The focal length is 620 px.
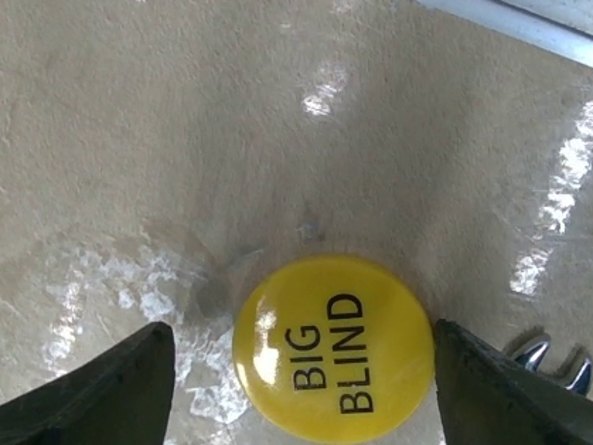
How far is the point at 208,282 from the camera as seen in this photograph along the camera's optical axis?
0.509ft

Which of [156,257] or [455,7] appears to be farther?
[156,257]

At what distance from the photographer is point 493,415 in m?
0.100

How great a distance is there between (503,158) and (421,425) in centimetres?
7.2

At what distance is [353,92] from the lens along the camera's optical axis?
139 millimetres

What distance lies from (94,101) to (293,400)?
86mm

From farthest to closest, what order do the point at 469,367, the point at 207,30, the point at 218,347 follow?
the point at 218,347
the point at 207,30
the point at 469,367

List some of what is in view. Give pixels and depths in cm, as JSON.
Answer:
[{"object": "yellow disc", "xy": [334, 349], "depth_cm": 14.5}]

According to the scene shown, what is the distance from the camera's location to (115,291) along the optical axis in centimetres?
15.9

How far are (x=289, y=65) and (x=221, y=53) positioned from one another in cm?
1.6

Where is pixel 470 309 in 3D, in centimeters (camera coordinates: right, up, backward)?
(4.2, -2.1, -14.8)

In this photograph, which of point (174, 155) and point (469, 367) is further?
point (174, 155)

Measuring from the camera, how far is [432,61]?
0.442ft

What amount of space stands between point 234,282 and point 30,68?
0.070 metres

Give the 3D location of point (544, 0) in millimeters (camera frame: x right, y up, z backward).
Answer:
(52, 47, -129)

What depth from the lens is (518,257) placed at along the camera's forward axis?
5.65 inches

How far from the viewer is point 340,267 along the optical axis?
143 mm

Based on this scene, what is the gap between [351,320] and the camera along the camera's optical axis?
14.4 cm
